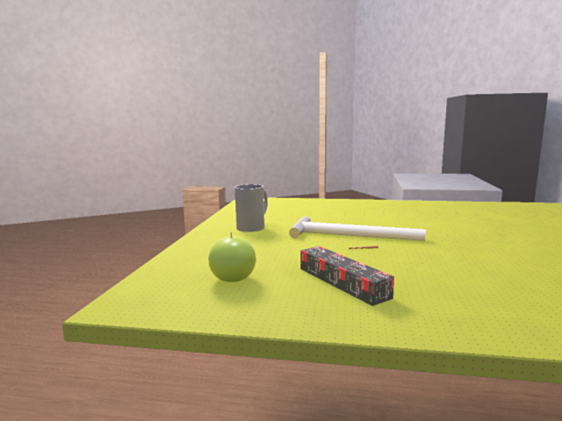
### So how far away from us is the mug seen at (250,207) in this picture?
98.6 centimetres

### Can you tell how far the hammer seen at (355,231) is from the camera?
93.7 centimetres

### I want to know how far the hammer seen at (355,231) is from the point at (272,360).
86.1 centimetres

